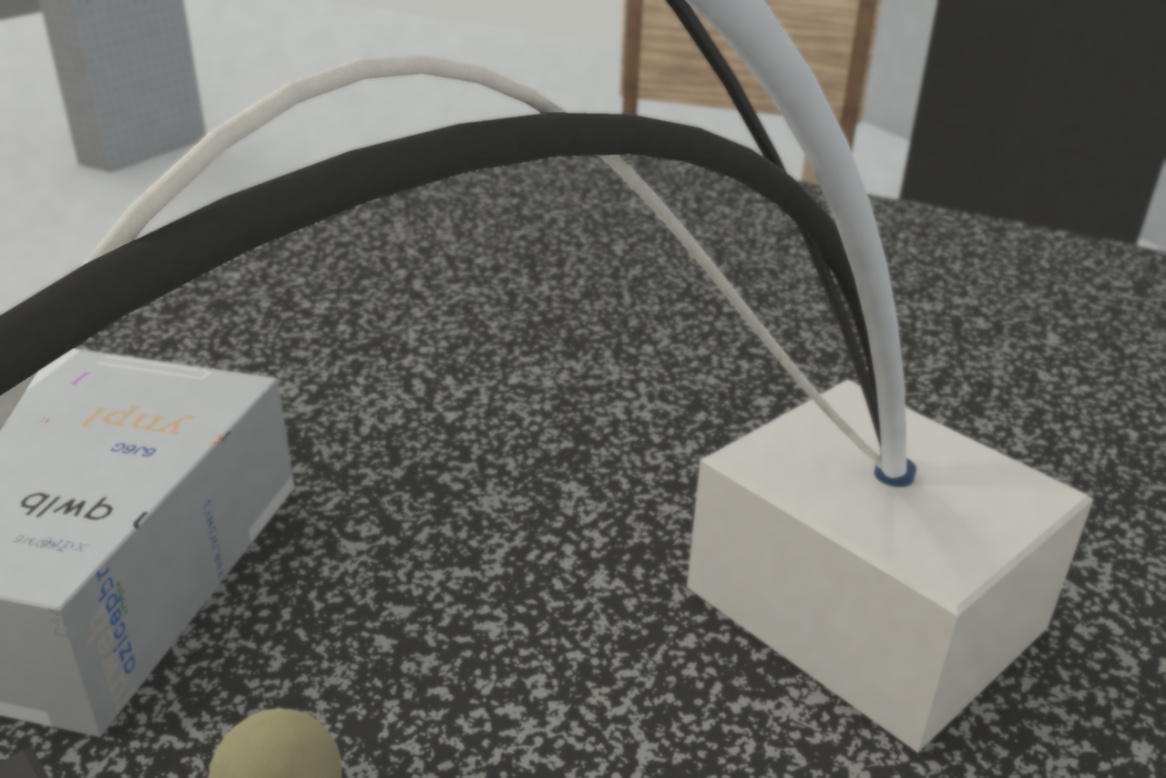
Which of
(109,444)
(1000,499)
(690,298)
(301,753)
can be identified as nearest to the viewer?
(301,753)

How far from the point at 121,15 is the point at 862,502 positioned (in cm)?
325.0

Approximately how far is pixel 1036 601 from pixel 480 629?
0.23 m

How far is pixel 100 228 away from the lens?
9.223ft

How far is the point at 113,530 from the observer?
384 millimetres

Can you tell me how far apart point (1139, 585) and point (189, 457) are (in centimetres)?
42.1

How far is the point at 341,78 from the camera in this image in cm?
16.4

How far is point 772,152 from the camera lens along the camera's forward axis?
28.7 centimetres

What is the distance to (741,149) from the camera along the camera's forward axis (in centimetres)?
26.0

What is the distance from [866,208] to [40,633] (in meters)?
0.31

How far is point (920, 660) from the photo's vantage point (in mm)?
367

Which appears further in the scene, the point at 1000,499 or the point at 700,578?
the point at 700,578

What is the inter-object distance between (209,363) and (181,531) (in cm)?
22.1

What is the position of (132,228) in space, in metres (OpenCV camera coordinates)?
(-0.064, -0.023, 0.147)

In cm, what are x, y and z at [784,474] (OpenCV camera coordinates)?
(8.0, 3.4, 41.1)

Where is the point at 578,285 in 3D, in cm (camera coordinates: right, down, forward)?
(-0.3, -7.2, 72.0)

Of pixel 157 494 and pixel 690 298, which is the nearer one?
pixel 157 494

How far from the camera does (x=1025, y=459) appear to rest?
552 mm

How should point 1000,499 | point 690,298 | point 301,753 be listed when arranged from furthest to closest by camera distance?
point 690,298
point 1000,499
point 301,753

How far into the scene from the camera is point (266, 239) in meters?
0.16

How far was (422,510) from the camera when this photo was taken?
50.1 centimetres

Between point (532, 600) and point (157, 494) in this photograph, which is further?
point (532, 600)

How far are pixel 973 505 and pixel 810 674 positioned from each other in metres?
0.09
